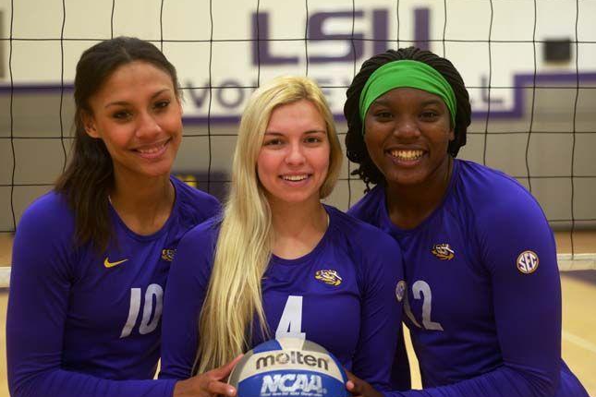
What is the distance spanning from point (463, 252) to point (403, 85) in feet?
1.54

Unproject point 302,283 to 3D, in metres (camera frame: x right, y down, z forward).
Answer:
(0.01, 0.22, 1.86)

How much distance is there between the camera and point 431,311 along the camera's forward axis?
196 cm

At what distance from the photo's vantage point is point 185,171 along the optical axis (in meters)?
7.38

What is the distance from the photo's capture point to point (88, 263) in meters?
1.93

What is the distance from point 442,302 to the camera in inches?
76.2

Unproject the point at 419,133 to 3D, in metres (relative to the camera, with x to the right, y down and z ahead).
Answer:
(0.31, -0.17, 1.87)

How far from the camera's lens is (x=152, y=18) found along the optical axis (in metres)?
6.98

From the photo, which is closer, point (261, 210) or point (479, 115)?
point (261, 210)

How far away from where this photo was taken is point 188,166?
739 centimetres

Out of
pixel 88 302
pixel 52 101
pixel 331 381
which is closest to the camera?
pixel 331 381

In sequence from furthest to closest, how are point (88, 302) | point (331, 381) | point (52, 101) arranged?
point (52, 101) → point (88, 302) → point (331, 381)

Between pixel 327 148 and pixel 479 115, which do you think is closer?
pixel 327 148

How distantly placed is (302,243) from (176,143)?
45 cm

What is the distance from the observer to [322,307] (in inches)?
72.0

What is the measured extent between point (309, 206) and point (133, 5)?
5526 mm

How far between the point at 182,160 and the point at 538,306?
5.89 m

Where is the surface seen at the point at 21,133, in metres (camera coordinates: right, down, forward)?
(-2.81, -0.66, 7.34)

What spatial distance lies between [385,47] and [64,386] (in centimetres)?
571

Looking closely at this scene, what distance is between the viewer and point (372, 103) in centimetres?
192

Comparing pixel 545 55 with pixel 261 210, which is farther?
pixel 545 55

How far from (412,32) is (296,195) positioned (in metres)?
5.65

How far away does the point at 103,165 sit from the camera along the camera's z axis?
79.6 inches
